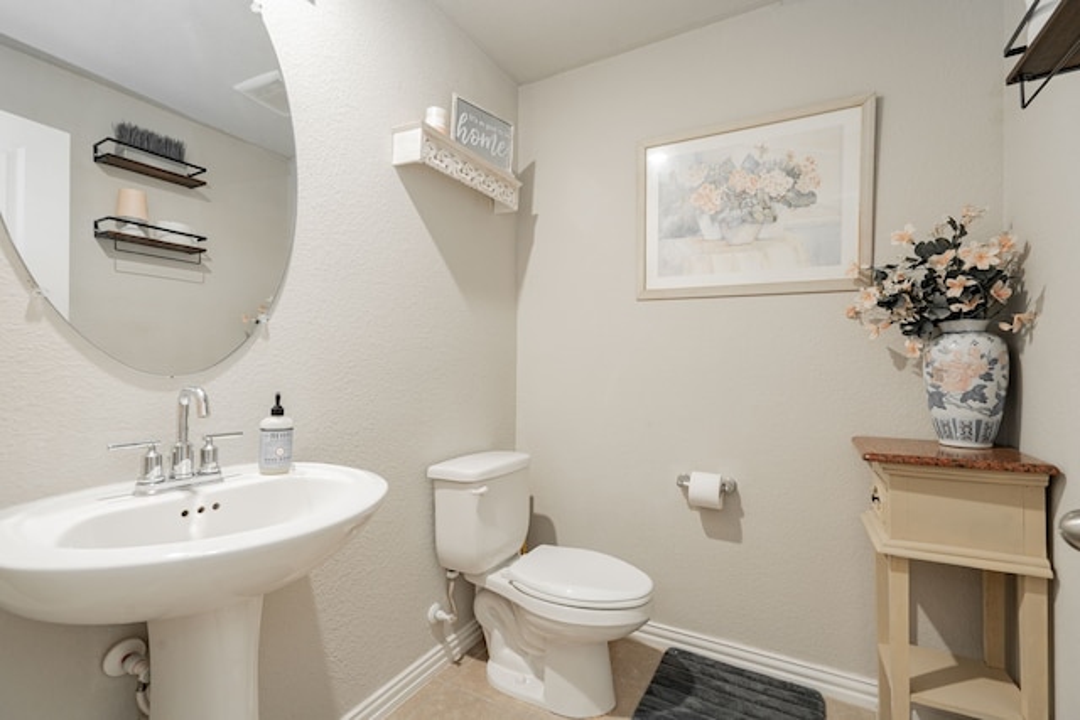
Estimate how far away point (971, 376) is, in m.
1.34
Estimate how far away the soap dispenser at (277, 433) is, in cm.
119.6
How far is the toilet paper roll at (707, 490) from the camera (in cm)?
181.0
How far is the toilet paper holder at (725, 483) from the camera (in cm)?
184.9
